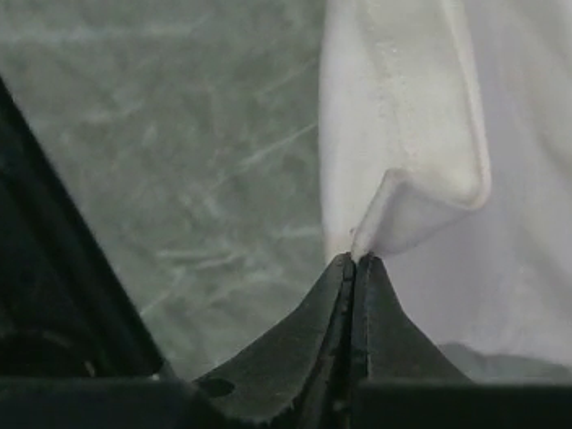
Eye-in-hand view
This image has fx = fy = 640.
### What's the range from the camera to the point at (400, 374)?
Maybe 8.0 centimetres.

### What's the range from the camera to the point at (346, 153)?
Maybe 17.4 centimetres.

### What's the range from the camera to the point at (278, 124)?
Maybe 27.5 centimetres.

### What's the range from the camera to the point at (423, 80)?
Maybe 16.5 centimetres.

